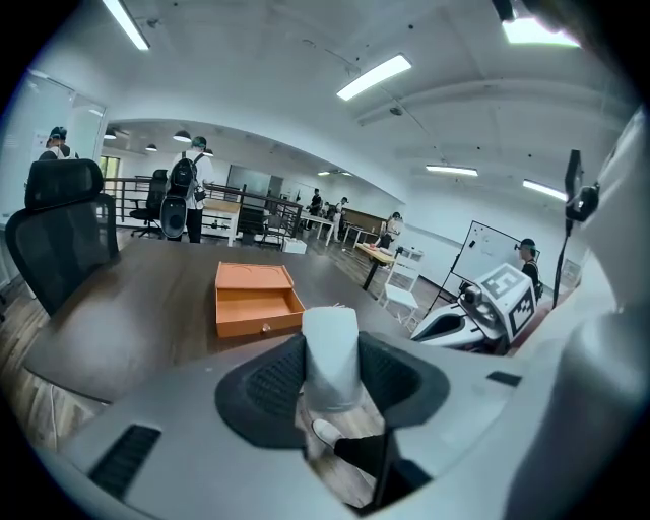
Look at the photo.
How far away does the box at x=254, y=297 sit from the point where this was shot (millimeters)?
480
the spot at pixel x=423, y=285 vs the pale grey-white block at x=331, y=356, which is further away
spot at pixel x=423, y=285
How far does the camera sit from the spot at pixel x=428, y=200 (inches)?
165.8
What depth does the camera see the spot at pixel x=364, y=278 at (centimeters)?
315.8
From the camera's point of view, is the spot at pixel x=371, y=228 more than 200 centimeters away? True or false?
true
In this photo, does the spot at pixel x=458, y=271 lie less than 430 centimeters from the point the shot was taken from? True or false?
true
